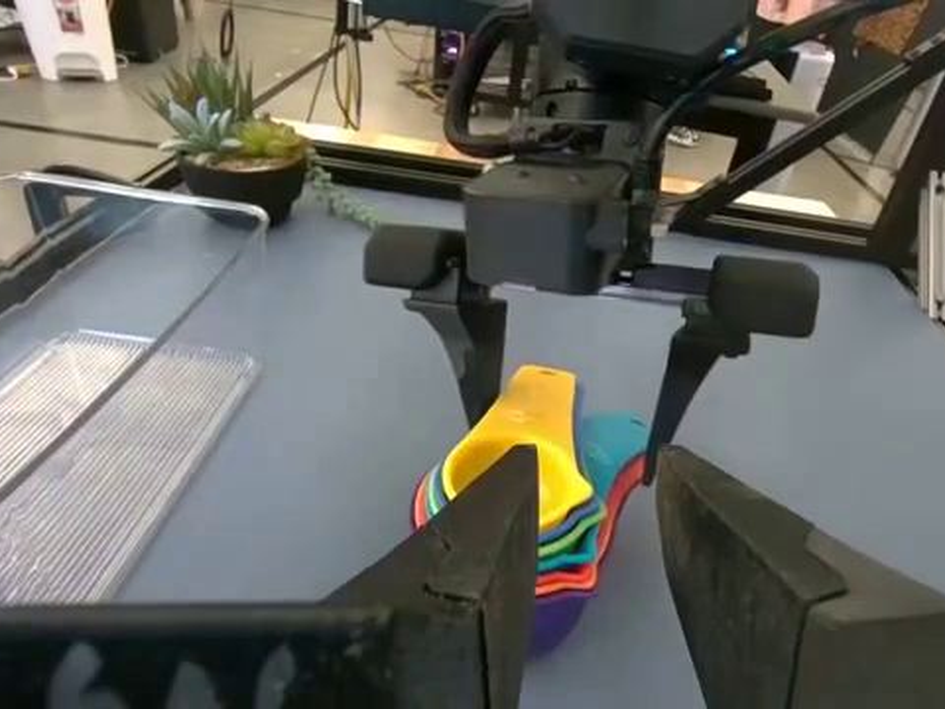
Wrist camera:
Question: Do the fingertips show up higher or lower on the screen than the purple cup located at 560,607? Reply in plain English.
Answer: The fingertips are higher in the image.

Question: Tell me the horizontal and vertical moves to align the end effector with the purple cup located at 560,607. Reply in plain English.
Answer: You point straight at the purple cup located at 560,607 after moving 3 mm left and 126 mm down.

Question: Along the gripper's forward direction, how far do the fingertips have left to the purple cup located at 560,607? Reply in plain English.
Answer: Projected onto the approach axis, the distance from the fingertips to the purple cup located at 560,607 comes to 111 mm.

